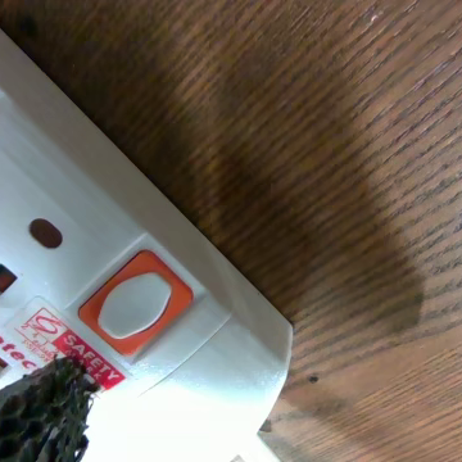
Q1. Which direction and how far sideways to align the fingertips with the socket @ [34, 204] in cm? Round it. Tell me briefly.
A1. Something like 5 cm left.

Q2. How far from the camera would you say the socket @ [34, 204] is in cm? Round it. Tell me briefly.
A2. Somewhere near 8 cm.

